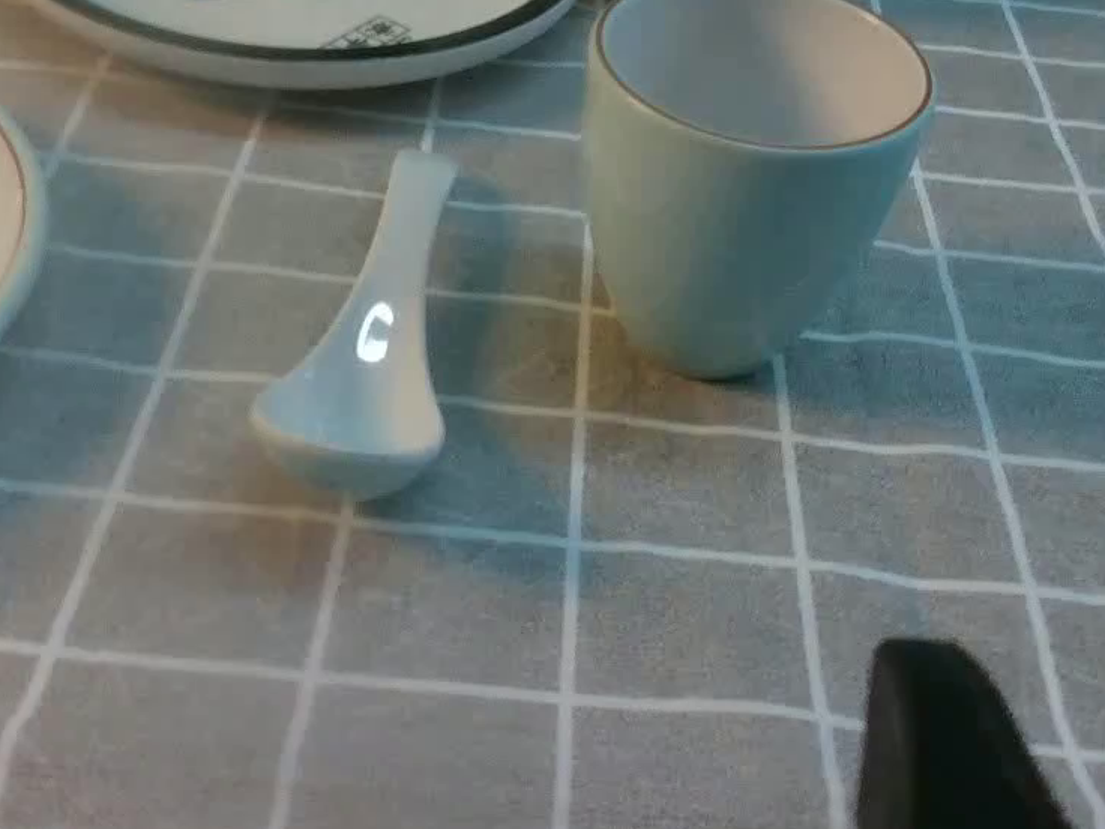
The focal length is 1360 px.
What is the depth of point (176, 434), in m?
0.303
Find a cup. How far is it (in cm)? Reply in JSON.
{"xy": [754, 161], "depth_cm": 27.3}
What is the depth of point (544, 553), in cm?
28.9
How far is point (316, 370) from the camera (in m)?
0.304
